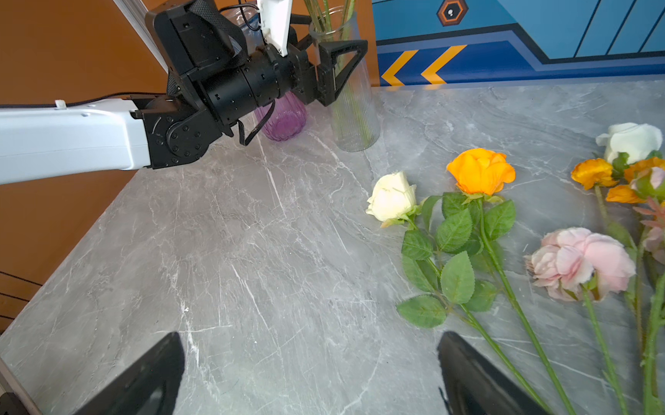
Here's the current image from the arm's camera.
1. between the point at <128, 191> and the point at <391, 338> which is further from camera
the point at <128, 191>
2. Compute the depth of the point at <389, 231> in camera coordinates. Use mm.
382mm
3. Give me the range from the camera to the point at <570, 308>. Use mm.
291mm
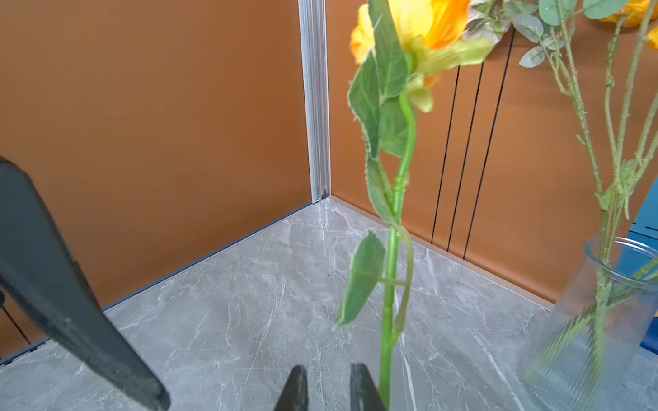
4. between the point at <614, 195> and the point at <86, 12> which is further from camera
the point at <86, 12>
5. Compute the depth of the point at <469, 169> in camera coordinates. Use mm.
556mm
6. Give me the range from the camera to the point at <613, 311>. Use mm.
299mm
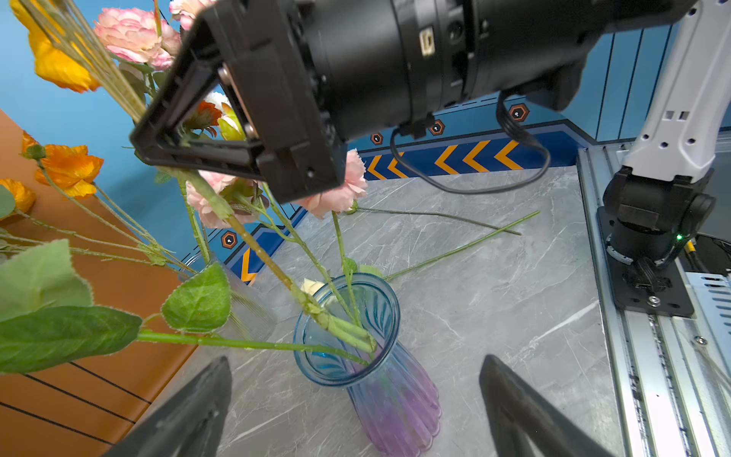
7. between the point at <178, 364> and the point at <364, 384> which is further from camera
the point at <178, 364>
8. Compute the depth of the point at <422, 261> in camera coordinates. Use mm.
534mm
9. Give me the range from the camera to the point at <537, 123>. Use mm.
613mm
